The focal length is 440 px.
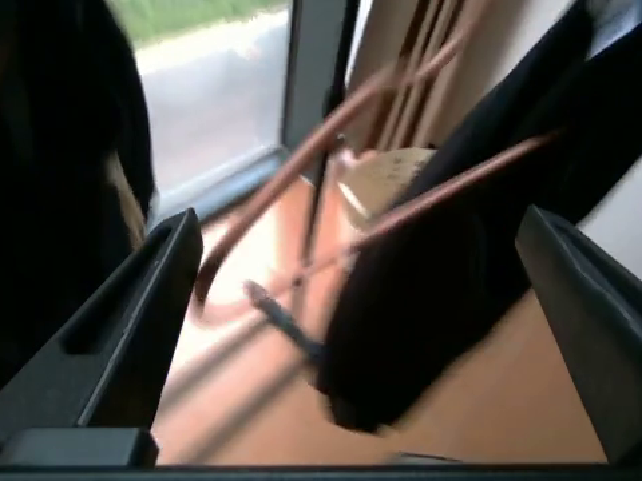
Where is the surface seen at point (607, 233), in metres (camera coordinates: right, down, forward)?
(0.936, -0.025, 1.392)

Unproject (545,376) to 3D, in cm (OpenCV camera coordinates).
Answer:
(66.7, 40.4, 127.6)

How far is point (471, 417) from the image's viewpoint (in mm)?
1194

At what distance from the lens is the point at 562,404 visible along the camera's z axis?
1.232 m

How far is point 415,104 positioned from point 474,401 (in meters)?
0.888

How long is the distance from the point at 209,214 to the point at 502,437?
3.534ft

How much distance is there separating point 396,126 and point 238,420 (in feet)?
3.223

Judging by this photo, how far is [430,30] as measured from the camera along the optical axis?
113.6cm

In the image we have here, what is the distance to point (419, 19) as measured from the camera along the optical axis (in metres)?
1.112

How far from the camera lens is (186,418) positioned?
1113 millimetres

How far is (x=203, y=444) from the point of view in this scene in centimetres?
108.7

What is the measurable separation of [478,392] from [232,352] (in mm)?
712

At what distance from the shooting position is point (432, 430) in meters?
1.168

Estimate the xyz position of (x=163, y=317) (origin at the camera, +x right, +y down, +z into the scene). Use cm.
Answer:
(-4.7, 2.3, 13.1)

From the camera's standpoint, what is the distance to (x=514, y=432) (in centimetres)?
117.8

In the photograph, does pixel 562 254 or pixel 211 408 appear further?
pixel 211 408

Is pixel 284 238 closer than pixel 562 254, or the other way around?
pixel 562 254

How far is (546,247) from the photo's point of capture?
0.467 feet

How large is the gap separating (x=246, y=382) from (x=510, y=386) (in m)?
0.756

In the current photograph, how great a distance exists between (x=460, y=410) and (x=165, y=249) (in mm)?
1244

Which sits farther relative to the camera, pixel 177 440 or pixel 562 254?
pixel 177 440
